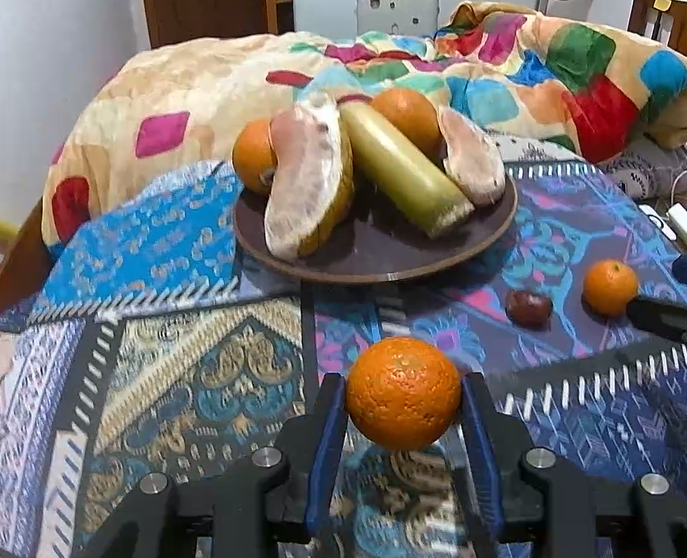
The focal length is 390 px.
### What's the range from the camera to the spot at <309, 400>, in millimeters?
169 mm, roughly.

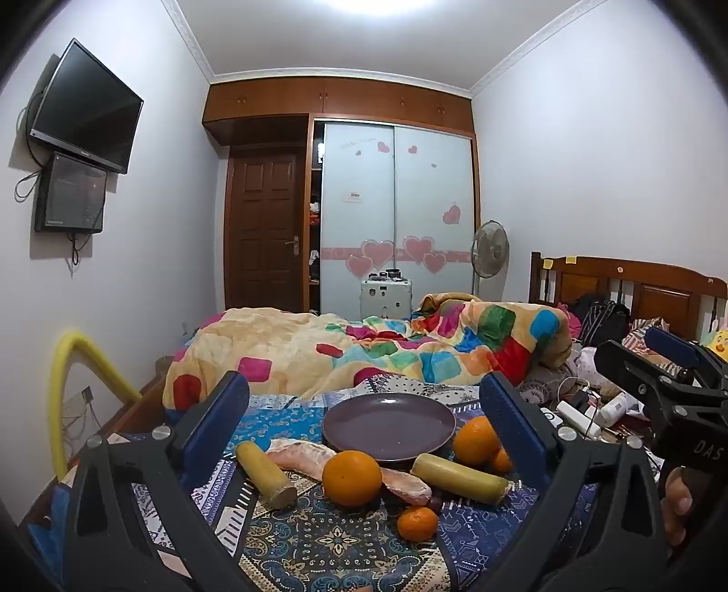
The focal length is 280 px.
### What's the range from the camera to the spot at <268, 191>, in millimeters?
2627 mm, roughly.

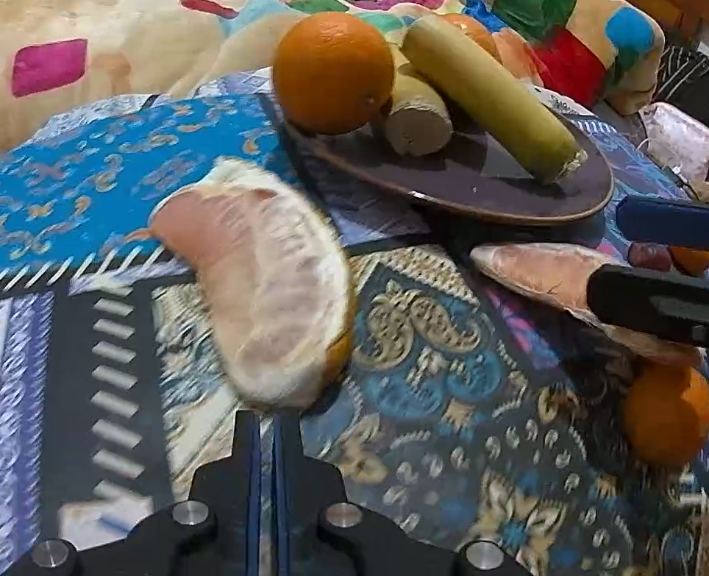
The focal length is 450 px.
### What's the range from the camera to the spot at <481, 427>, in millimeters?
133 mm, roughly.

